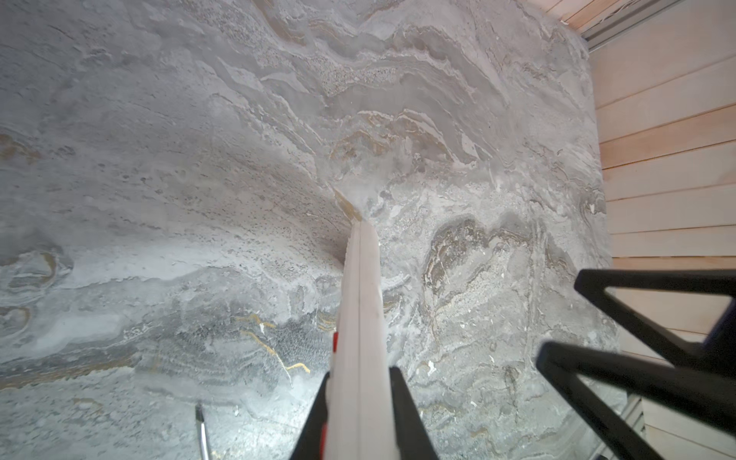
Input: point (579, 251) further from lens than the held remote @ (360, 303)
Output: yes
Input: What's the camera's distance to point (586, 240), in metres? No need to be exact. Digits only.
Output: 0.47
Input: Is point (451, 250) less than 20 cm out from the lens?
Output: no
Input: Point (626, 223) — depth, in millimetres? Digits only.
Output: 553
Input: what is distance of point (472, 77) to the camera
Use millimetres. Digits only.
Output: 330
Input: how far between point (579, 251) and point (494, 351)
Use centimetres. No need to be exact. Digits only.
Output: 28
